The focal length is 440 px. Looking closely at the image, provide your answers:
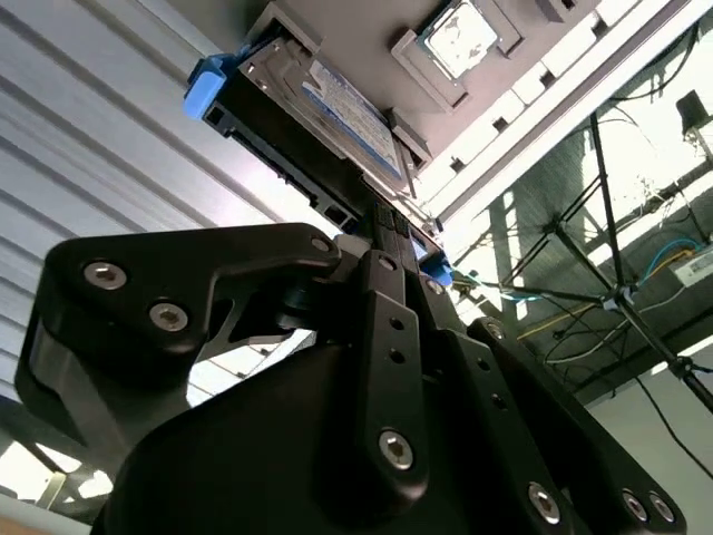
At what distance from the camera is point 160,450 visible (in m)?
0.057

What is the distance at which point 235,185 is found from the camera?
1.068 feet

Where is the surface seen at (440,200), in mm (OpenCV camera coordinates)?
(65, -50, 336)

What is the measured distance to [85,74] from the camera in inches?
11.10

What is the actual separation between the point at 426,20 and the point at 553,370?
5.098 feet

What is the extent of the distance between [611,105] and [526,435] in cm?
128.3

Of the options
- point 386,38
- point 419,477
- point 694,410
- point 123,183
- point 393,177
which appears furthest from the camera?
point 694,410

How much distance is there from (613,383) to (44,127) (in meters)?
1.736

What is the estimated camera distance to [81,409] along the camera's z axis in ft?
0.234

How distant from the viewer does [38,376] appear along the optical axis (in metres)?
0.078

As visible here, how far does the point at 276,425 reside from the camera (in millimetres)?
68

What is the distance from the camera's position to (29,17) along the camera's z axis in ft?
0.868

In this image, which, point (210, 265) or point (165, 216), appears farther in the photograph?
point (165, 216)

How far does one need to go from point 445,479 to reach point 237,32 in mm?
278

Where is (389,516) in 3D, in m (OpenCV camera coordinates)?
(0.005, 0.035, 0.061)

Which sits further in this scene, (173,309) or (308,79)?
(308,79)

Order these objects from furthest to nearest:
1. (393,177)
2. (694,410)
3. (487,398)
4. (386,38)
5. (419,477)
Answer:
(694,410) > (386,38) > (393,177) > (487,398) > (419,477)

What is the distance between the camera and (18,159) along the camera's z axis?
1.019ft

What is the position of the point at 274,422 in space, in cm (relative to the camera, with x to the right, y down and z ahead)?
(-1.3, 2.5, 6.8)

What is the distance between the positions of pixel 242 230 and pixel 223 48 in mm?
219

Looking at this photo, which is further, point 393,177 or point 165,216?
point 165,216

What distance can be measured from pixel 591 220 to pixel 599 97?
1.113 m

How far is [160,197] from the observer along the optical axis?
0.329 metres
